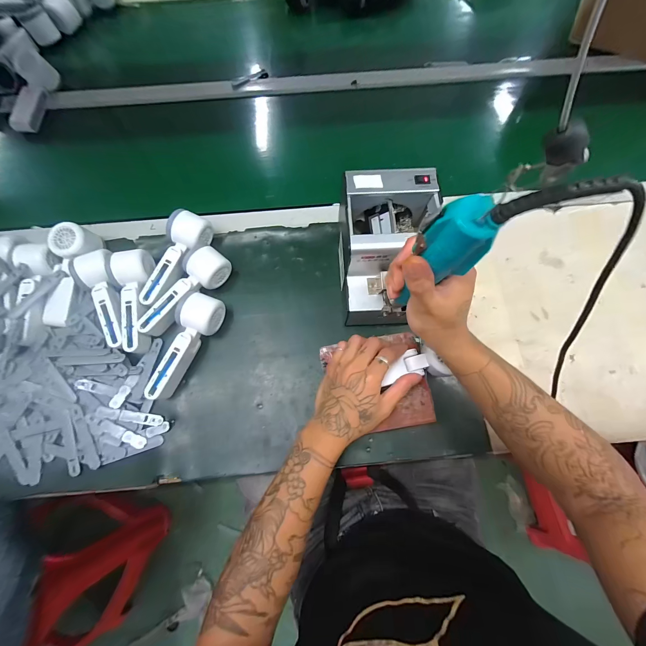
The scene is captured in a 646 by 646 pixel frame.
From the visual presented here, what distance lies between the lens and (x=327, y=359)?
1.350 feet

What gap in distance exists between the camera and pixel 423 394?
39.9 cm

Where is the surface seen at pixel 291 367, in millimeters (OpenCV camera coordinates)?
(-49, 71, 451)

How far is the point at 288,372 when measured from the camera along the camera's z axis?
1.476 ft

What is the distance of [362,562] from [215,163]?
1742 mm

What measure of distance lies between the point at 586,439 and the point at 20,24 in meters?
1.303

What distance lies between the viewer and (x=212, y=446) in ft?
1.388

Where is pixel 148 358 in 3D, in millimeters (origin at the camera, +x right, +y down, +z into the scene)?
(-272, 56, 443)

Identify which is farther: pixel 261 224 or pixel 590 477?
pixel 261 224

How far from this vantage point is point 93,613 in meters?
0.805

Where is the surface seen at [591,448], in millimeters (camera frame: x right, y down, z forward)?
(278, 130, 293)

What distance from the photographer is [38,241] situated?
463 mm

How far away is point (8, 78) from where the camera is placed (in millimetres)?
634

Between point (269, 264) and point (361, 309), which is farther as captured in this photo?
point (269, 264)

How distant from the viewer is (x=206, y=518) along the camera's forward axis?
109.6 centimetres

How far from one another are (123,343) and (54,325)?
13.8 cm

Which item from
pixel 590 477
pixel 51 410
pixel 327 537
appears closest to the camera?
pixel 590 477

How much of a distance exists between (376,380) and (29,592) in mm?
600

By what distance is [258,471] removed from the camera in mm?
414

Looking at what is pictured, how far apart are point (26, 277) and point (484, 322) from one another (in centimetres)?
73.7

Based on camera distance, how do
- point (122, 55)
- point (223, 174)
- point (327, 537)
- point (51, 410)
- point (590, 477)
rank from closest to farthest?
point (590, 477)
point (51, 410)
point (327, 537)
point (122, 55)
point (223, 174)

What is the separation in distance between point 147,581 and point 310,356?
1.120 m

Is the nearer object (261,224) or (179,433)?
(179,433)
